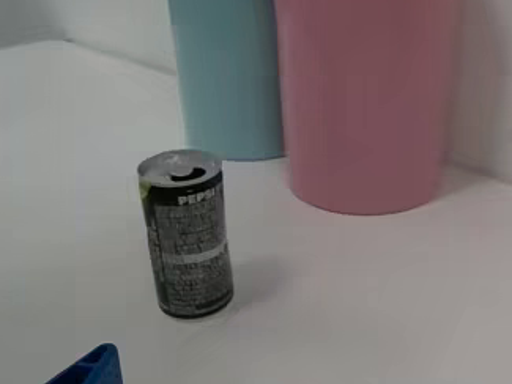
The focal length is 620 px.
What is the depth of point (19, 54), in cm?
103.8
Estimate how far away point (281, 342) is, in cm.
39.5
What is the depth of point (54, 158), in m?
0.653
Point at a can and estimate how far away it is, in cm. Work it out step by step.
Pixel: (186, 236)
Opposite edges: (177, 150), (194, 318)
Span in pixels = sqrt((194 - 177)**2 + (318 - 150)**2) = 169 px
True span ~ 11.1 cm
Depth = focal length * true span / span in pixels = 620 * 11.1 / 169 = 40.7 cm
